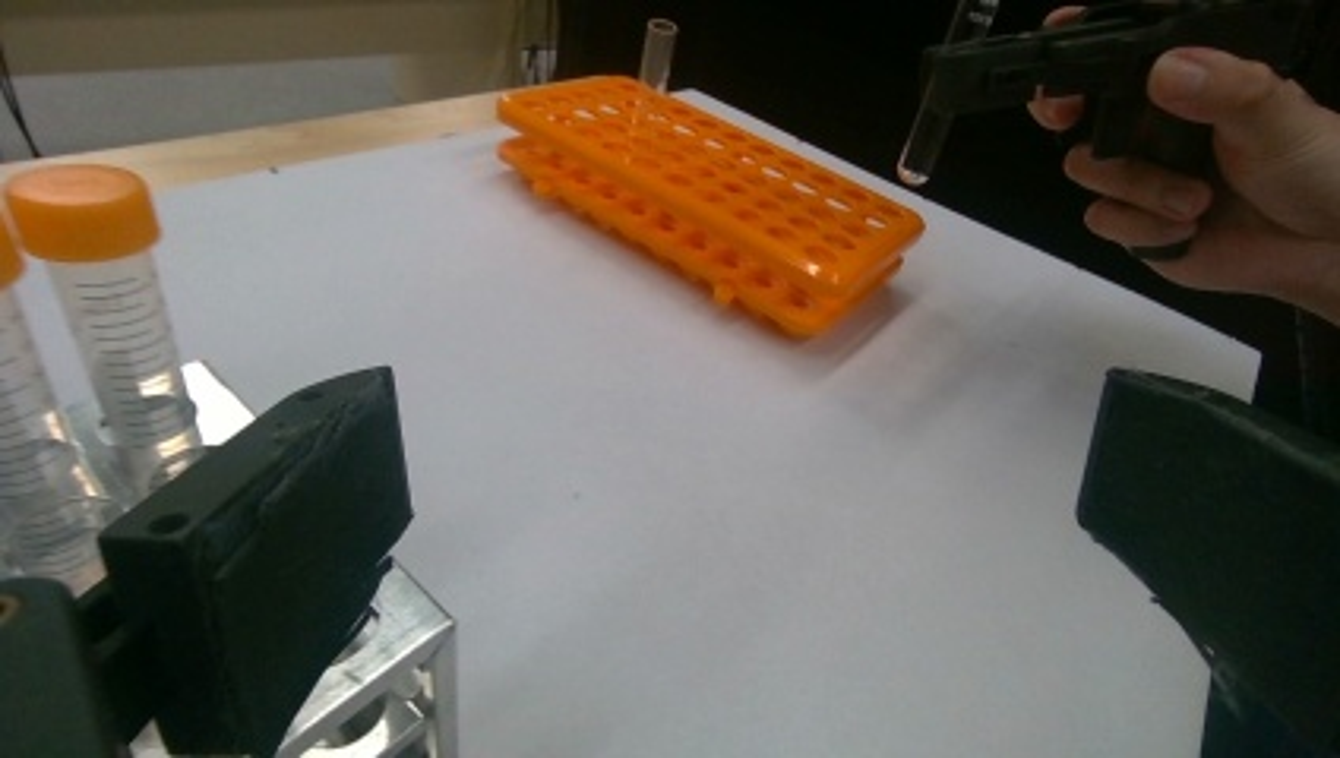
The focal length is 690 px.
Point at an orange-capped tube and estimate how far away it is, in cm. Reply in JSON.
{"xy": [80, 206], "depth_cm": 11.9}
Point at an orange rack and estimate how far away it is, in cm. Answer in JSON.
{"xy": [766, 225], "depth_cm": 35.1}
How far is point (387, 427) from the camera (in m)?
0.083
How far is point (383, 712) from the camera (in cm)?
13.4
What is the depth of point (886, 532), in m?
0.274
